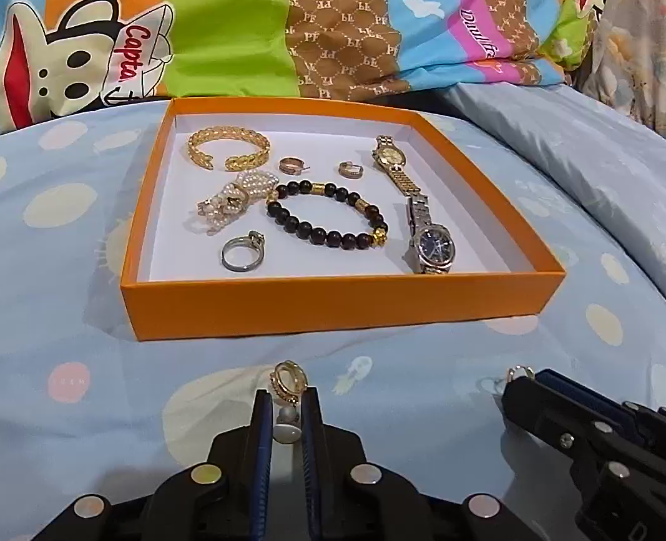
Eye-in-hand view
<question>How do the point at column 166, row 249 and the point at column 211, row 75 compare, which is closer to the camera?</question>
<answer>The point at column 166, row 249</answer>
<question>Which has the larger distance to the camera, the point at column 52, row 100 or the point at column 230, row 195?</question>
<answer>The point at column 52, row 100</answer>
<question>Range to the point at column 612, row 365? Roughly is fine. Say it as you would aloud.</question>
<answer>Eighteen centimetres</answer>
